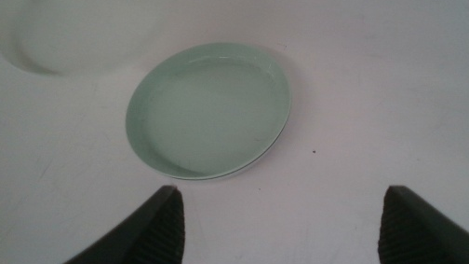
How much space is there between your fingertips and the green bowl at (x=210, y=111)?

The distance from the fingertips to the green bowl is 37 centimetres.

